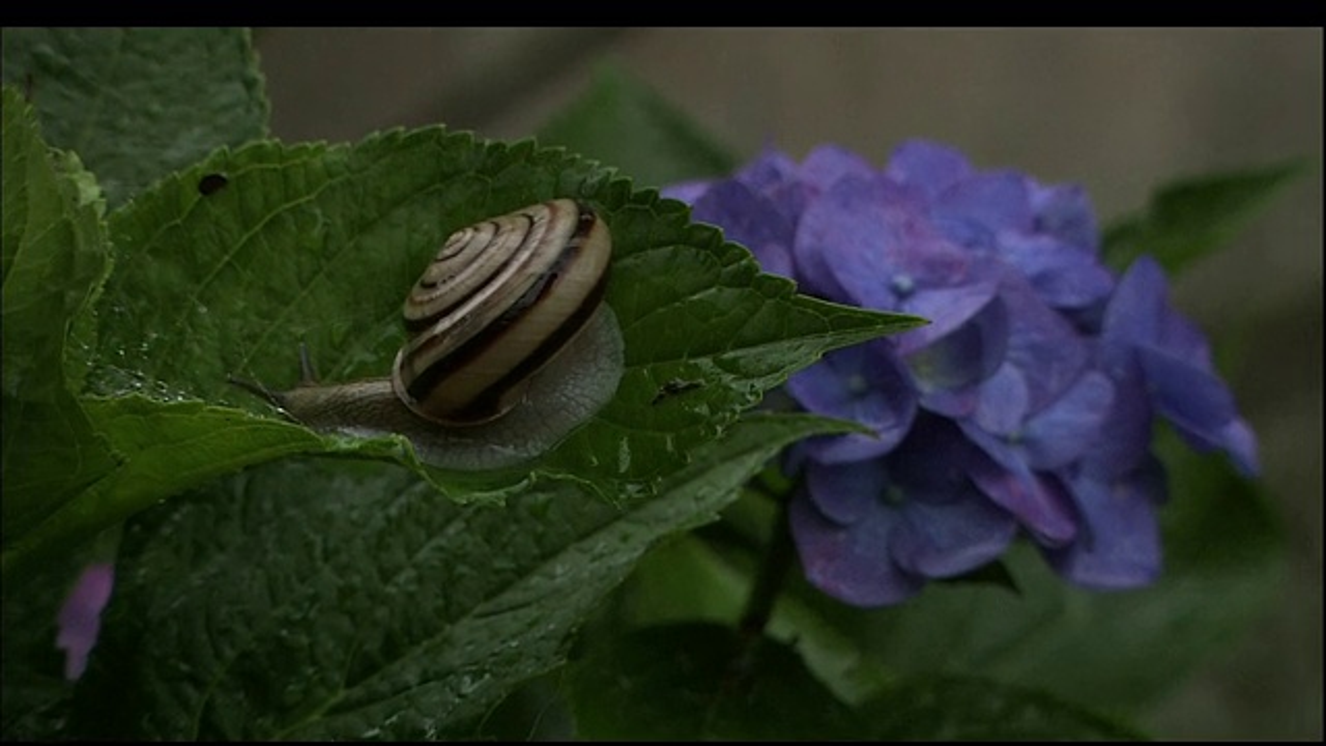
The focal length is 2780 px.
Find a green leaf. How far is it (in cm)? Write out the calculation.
Pixel: (1198, 216)
Opposite edges: (1105, 257), (1308, 166)
Size in pixels = √((1308 - 1105)² + (257 - 166)²) = 222 px
Real size ≈ 5.7 cm
Distance from the camera = focal length × real size / size in pixels = 2780 × 5.7 / 222 = 71.4 cm
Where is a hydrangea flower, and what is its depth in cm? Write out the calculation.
Pixel: (974, 369)
Opposite edges: (759, 158), (1157, 572)
Size in pixels = √((1157 - 759)² + (572 - 158)²) = 574 px
Real size ≈ 11.9 cm
Distance from the camera = focal length × real size / size in pixels = 2780 × 11.9 / 574 = 57.6 cm
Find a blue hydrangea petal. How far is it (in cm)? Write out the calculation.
Pixel: (1039, 347)
Opposite edges: (1018, 276), (1053, 398)
Size in pixels = √((1053 - 1018)² + (398 - 276)²) = 127 px
Real size ≈ 2.6 cm
Distance from the camera = focal length × real size / size in pixels = 2780 × 2.6 / 127 = 56.9 cm
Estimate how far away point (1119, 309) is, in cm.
59.7
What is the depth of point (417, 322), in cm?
48.7
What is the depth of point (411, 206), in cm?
49.0
